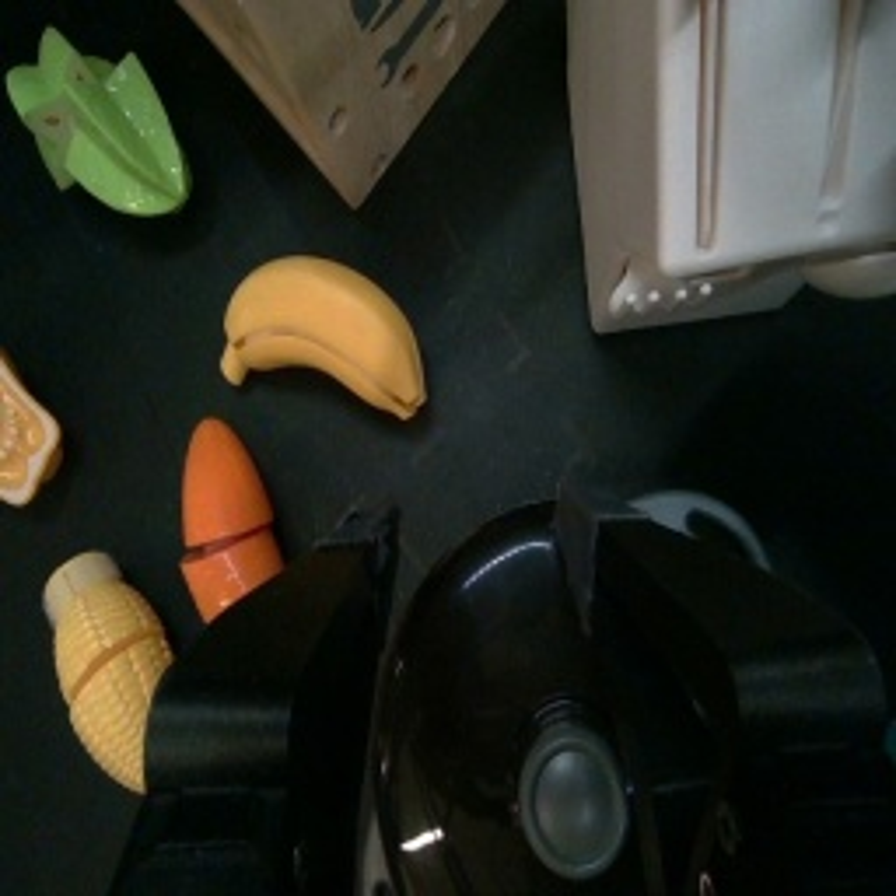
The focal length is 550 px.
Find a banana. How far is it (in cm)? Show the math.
Location: (323, 316)
Edge pixels: (230, 311), (418, 350)
Span in pixels = √((418 − 230)² + (350 − 311)²) = 192 px
Actual span ≈ 7.9 cm
Distance from the camera = focal length × actual span ÷ span in pixels = 550 × 7.9 ÷ 192 = 22.6 cm
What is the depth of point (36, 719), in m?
0.24
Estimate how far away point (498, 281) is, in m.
0.23
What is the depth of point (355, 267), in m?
0.24
